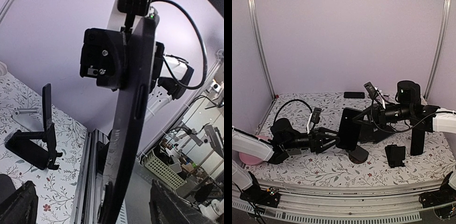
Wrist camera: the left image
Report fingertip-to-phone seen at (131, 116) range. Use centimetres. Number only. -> 5.4
